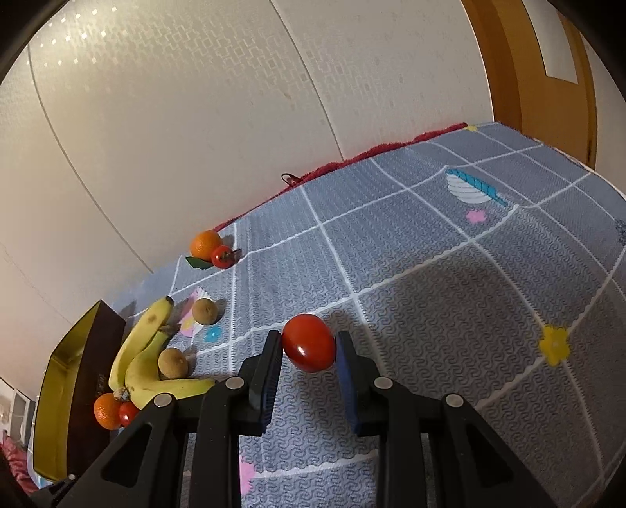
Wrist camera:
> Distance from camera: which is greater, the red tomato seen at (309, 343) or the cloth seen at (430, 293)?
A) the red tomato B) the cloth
B)
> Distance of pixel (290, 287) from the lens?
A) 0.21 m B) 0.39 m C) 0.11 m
A)
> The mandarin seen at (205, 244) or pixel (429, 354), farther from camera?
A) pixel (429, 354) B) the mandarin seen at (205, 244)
B)
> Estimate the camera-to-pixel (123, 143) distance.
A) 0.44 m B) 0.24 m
B)
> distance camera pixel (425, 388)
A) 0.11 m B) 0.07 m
A)
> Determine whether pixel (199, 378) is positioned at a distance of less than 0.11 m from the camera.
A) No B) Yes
A)
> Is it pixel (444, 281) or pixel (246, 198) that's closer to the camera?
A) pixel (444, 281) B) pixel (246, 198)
A)
